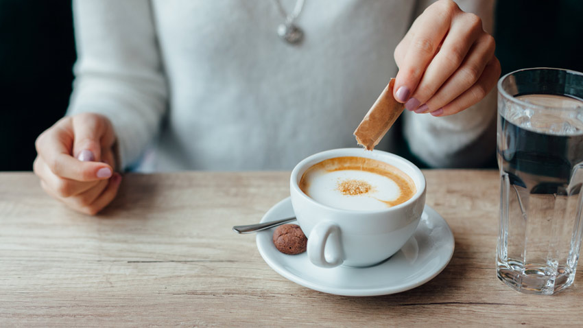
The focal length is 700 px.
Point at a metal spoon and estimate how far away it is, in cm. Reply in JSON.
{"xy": [260, 226], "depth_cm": 58.6}
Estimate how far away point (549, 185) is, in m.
0.509
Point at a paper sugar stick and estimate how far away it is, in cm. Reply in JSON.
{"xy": [378, 119], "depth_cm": 55.9}
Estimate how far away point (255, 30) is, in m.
0.852
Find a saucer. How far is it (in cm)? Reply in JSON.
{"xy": [368, 278], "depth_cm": 53.3}
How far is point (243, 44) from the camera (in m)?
0.861
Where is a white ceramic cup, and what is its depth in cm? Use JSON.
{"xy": [355, 225], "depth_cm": 51.1}
